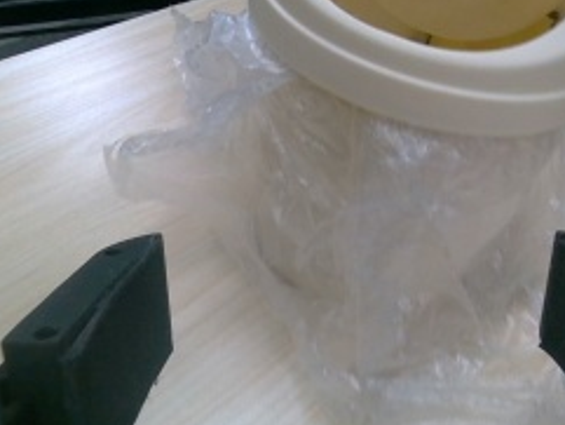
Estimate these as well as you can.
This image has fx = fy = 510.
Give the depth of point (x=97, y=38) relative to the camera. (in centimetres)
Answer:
38.2
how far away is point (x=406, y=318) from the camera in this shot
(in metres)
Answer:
0.208
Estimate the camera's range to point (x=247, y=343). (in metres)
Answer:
0.237
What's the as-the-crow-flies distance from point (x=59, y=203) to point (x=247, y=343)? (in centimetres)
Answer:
13.1
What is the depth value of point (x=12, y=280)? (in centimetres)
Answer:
24.8
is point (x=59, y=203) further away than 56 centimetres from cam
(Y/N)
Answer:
N
